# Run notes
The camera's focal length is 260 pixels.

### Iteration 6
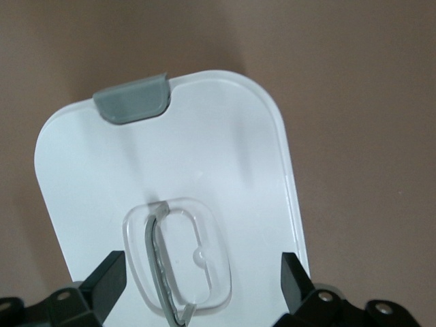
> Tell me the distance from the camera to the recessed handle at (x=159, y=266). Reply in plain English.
The estimated depth of the recessed handle at (x=159, y=266) from the camera is 239 mm.
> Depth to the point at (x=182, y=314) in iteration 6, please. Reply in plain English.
Looking through the camera, the point at (x=182, y=314) in iteration 6 is about 259 mm away.

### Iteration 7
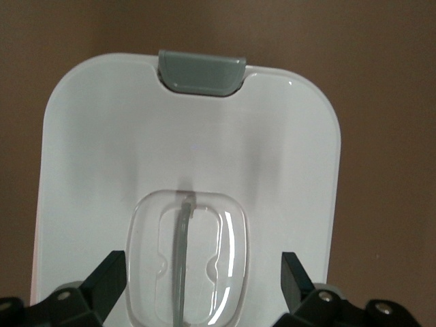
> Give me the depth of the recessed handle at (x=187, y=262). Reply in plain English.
The recessed handle at (x=187, y=262) is at a depth of 216 mm.
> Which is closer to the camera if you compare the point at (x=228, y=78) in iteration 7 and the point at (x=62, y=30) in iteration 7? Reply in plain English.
The point at (x=228, y=78) in iteration 7 and the point at (x=62, y=30) in iteration 7 differ in depth, and the closer of them is the point at (x=228, y=78) in iteration 7.
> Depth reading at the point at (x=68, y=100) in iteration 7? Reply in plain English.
The distance from the camera to the point at (x=68, y=100) in iteration 7 is 205 mm.
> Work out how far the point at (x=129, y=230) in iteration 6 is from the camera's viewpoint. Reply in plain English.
The camera sees the point at (x=129, y=230) in iteration 6 at a depth of 250 mm.
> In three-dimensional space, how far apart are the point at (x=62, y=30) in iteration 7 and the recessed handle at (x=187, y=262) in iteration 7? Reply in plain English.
From the point at (x=62, y=30) in iteration 7 to the recessed handle at (x=187, y=262) in iteration 7 it is 341 mm.
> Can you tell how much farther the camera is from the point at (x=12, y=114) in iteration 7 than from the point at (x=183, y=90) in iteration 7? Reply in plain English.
Relative to the point at (x=183, y=90) in iteration 7, the point at (x=12, y=114) in iteration 7 is further back by 146 mm.
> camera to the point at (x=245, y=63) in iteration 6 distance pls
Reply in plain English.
The distance between the camera and the point at (x=245, y=63) in iteration 6 comes out to 349 mm.
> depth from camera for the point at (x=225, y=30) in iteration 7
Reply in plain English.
The range from the camera to the point at (x=225, y=30) in iteration 7 is 353 mm.
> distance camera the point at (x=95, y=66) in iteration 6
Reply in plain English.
The point at (x=95, y=66) in iteration 6 sits 370 mm from the camera.
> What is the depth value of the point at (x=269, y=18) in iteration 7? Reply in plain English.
The point at (x=269, y=18) in iteration 7 appears at a camera distance of 355 mm.
